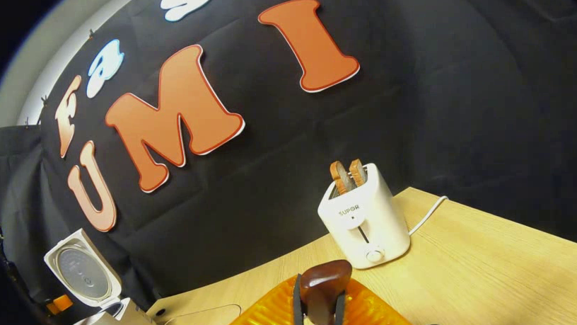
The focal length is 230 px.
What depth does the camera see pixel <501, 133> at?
15.0 in
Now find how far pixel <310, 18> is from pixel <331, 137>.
14.6 in
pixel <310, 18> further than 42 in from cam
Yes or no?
no
